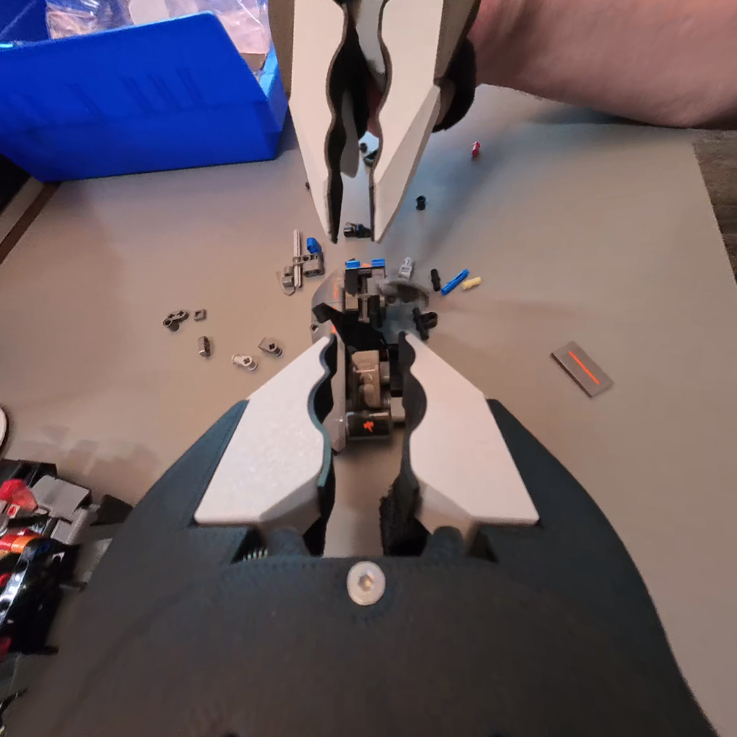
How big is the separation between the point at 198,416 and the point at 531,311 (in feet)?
0.747

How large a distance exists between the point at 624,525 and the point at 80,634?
0.201 m

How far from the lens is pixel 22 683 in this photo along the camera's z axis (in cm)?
13.3

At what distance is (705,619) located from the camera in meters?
0.134

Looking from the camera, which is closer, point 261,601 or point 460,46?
point 261,601

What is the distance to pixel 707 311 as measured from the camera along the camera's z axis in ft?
0.610

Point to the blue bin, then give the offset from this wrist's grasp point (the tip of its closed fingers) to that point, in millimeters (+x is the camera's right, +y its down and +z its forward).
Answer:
[132, 99], offset (-189, -200, 96)

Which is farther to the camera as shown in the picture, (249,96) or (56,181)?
(56,181)

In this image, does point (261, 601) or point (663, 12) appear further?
point (663, 12)

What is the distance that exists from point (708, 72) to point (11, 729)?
52.7 cm

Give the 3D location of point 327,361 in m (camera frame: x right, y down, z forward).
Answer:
(-0.016, -0.003, 0.118)

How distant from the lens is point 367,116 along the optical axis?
0.184 meters

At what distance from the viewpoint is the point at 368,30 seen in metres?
0.151

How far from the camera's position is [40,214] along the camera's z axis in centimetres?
31.0

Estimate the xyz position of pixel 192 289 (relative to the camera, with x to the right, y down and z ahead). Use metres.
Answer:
(-0.140, -0.063, 0.246)

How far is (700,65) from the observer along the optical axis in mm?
208

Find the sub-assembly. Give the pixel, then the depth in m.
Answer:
(364, 303), 0.170 m

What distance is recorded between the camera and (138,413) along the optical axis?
0.685 feet

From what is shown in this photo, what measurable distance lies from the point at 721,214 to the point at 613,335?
4.864 feet
